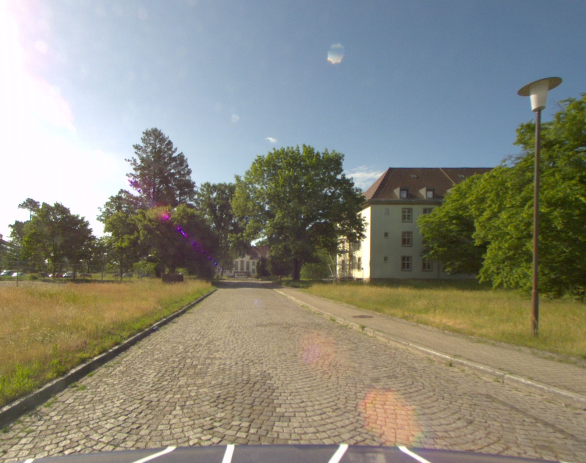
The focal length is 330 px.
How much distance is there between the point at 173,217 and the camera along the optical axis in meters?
43.7

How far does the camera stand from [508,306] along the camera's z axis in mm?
14764

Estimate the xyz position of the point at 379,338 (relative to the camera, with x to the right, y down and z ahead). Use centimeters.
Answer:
(215, 278, 889)

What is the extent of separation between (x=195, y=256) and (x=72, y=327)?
3814 centimetres

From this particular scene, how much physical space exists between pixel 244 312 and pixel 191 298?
5719 mm

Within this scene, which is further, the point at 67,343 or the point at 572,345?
the point at 572,345

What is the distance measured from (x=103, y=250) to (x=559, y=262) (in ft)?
150

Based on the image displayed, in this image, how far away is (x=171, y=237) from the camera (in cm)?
4246

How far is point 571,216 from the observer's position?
15.4 metres

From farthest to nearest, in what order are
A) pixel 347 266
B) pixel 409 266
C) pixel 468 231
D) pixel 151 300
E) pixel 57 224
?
pixel 347 266
pixel 409 266
pixel 57 224
pixel 468 231
pixel 151 300

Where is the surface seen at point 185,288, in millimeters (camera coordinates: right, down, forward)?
(-7737, 4027, 22612)

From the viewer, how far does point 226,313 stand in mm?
14307

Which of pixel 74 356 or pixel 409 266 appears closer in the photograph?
pixel 74 356

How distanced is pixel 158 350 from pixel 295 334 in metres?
3.80

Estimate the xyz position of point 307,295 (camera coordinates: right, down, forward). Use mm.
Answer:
(883, 4713, 24685)

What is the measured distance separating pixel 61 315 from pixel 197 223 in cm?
3785

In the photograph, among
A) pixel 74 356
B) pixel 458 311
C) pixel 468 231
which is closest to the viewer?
pixel 74 356

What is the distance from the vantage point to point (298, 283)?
1604 inches

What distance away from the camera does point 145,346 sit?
7.34 m

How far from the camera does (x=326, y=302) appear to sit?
1912 cm

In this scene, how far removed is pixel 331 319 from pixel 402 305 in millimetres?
2900

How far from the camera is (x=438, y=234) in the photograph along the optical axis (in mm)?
43633

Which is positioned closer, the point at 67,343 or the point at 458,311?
the point at 67,343
